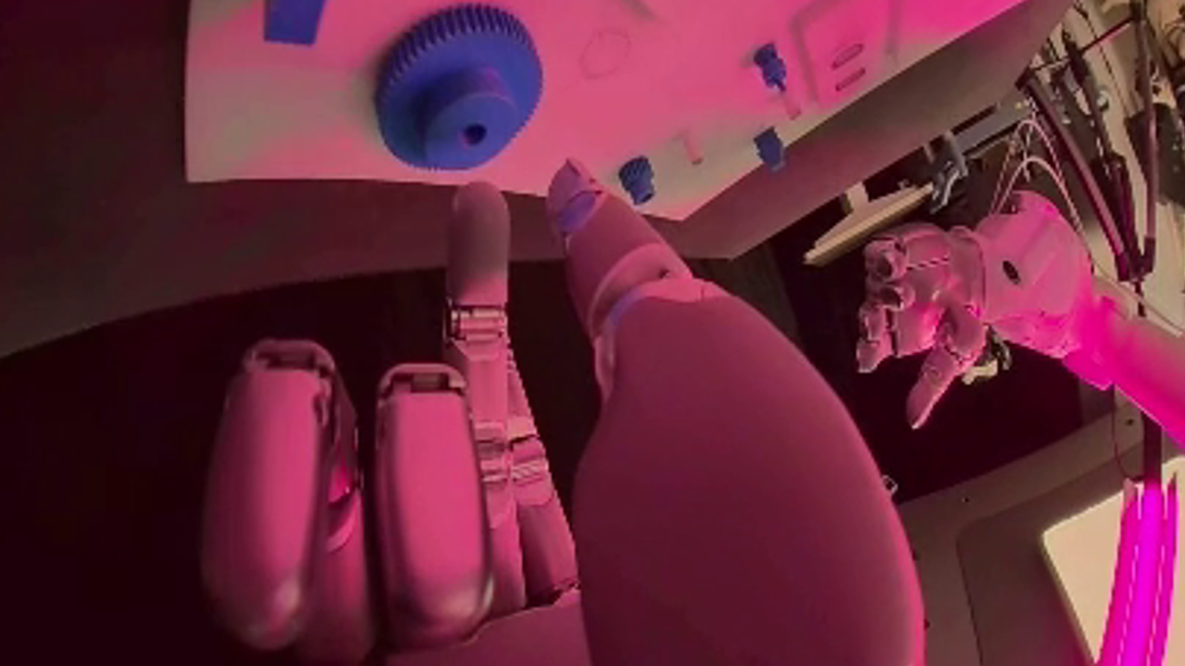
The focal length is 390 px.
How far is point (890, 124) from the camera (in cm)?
34.1
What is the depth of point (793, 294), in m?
2.547
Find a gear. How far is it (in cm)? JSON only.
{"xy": [459, 80], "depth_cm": 10.7}
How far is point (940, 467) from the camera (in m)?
2.112
